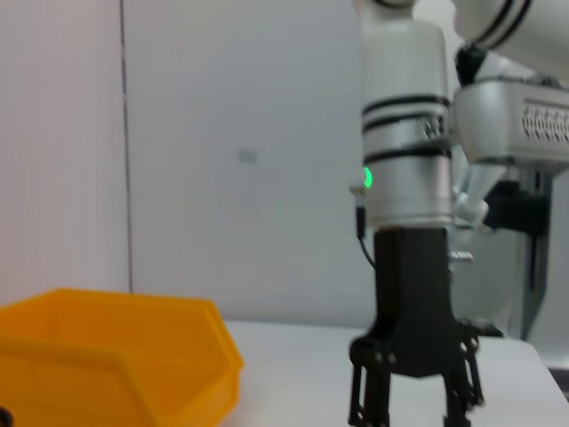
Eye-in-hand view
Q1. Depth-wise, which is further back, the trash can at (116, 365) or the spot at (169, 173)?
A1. spot at (169, 173)

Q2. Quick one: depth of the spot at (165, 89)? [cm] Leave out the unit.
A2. 83.5

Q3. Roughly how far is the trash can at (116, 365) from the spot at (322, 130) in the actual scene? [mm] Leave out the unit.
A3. 502

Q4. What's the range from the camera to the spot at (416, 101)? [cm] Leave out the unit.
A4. 36.4

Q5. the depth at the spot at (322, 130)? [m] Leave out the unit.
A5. 0.799

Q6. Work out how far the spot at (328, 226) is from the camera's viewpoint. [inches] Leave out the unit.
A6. 32.0

